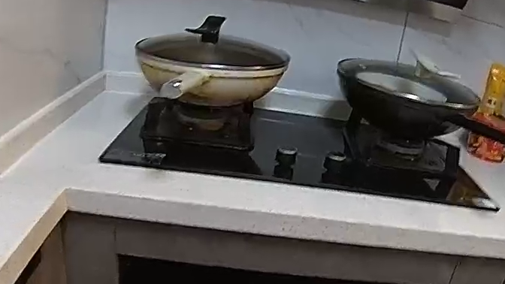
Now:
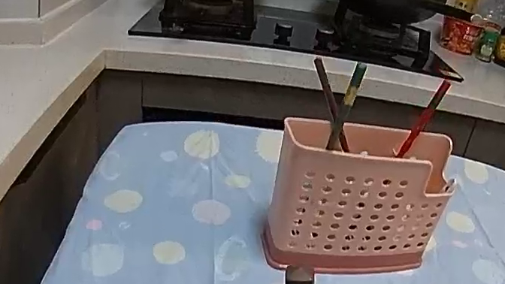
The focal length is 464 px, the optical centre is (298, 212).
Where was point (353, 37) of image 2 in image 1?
[370, 156]
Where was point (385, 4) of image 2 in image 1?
[408, 119]
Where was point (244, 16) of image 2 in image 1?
[240, 134]
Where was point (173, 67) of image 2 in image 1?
[149, 213]
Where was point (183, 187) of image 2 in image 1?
out of view
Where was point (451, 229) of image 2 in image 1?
out of view
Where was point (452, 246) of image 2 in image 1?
out of view
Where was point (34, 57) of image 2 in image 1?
out of view
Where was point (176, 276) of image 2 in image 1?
out of view
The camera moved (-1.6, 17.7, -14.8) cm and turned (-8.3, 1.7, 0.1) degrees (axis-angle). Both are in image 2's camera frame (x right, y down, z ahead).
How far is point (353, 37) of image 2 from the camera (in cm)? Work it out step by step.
Match in image 1: (370, 156)
Lens distortion: too large to triangulate
Depth by eye ≈ 108.6 cm
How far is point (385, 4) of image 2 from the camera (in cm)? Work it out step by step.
Match in image 1: (408, 119)
Lens distortion: too large to triangulate
Depth by eye ≈ 100.5 cm
